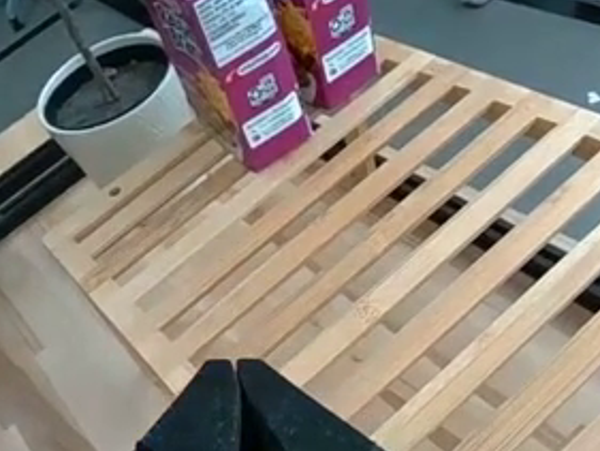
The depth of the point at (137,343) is 34.9 centimeters.
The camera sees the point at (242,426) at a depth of 8.5 centimeters.
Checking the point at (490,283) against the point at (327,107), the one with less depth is the point at (490,283).
